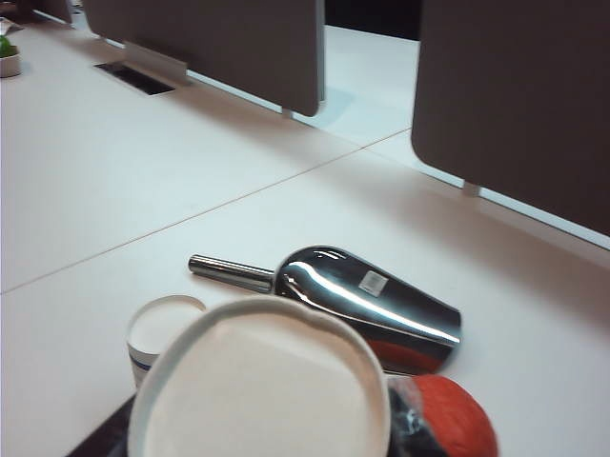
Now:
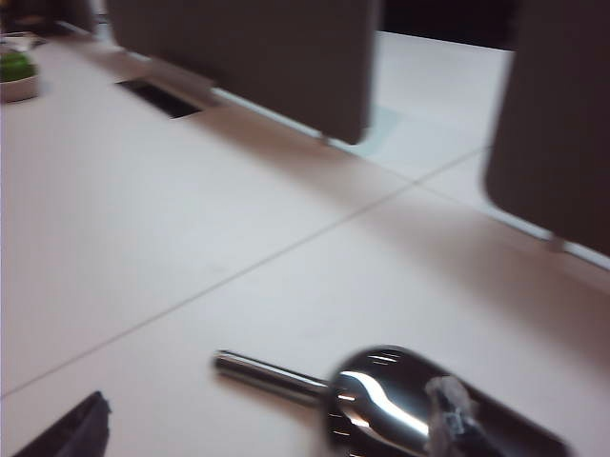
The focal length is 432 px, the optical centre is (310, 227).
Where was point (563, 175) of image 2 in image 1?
[471, 129]
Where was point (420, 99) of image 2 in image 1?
[375, 85]
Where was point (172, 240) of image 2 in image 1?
[152, 186]
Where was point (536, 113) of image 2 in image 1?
[449, 79]
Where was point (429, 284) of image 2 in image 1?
[366, 216]
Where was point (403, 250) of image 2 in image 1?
[348, 194]
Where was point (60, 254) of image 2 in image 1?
[51, 196]
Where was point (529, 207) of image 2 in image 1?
[448, 159]
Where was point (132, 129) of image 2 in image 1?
[112, 103]
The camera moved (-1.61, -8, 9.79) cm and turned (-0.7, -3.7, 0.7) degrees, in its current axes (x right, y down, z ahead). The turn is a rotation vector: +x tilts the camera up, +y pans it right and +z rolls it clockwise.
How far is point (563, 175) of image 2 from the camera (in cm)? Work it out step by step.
In image 1: (471, 129)
Lens distortion: small
Corrected for the turn = (471, 129) rotated by (0.7, 3.7, -0.7) degrees = (503, 119)
Disparity in x = 503 - 563 = -60 px
Pixels from centre = 503 - 310 = 193 px
Depth = (focal length * move right - pixels from centre * move ahead) / disparity = (432 * (-1.61) - 193 * 9.79) / (-60) = (-695.52 - 1889.47) / (-60) = -2584.99 / (-60) = 43.1 cm
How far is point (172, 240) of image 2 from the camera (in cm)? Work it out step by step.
In image 1: (152, 186)
Lens distortion: small
Corrected for the turn = (152, 186) rotated by (0.7, 3.7, -0.7) degrees = (182, 183)
Disparity in y = 183 - 240 = -57 px
Pixels from centre = 183 - 227 = -44 px
Depth = (focal length * move down - pixels from centre * move ahead) / disparity = (432 * (-8) - (-44) * 9.79) / (-57) = (-3456 - (-430.76)) / (-57) = -3025.24 / (-57) = 53.1 cm
